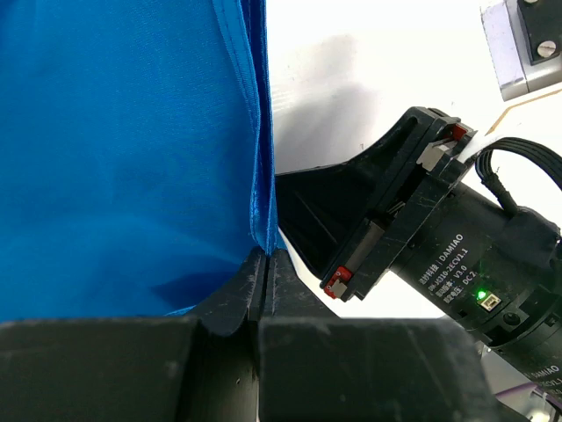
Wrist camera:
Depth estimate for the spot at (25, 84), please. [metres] 0.170 m
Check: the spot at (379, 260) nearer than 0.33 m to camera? yes
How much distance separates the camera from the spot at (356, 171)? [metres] 0.167 m
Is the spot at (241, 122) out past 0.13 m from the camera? yes
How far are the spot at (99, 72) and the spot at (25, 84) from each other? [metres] 0.035 m
